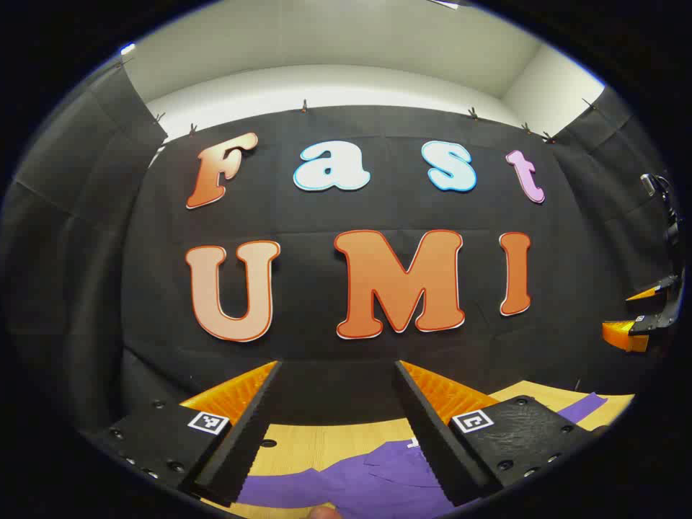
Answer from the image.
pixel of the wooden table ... (x=326, y=440)
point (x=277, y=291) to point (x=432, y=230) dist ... 49 centimetres
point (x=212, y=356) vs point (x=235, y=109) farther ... point (x=235, y=109)
